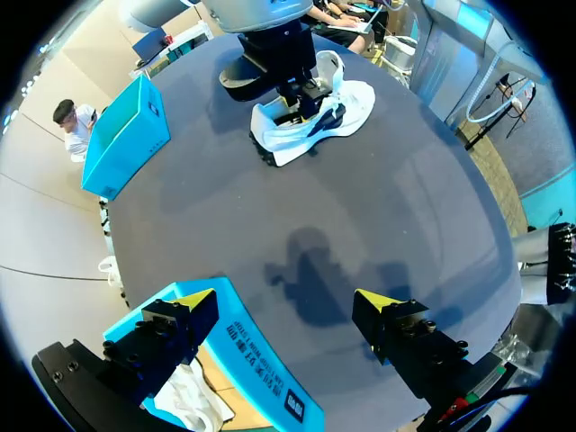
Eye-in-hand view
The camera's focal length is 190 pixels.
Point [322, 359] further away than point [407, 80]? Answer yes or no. No
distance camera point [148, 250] Its depth is about 368 millimeters.
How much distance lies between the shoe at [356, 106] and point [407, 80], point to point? They're about 998 millimeters apart.
